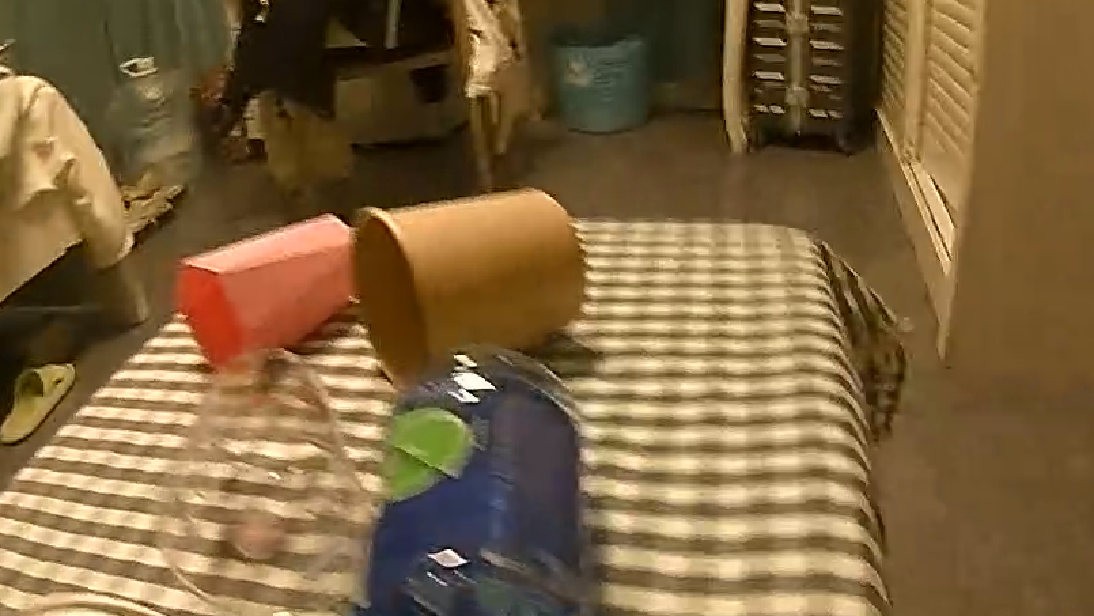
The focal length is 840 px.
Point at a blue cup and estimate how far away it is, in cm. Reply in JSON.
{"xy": [484, 548], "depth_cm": 20.6}
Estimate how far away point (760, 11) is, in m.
2.067
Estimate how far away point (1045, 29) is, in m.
0.985
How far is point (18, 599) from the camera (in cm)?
27.2
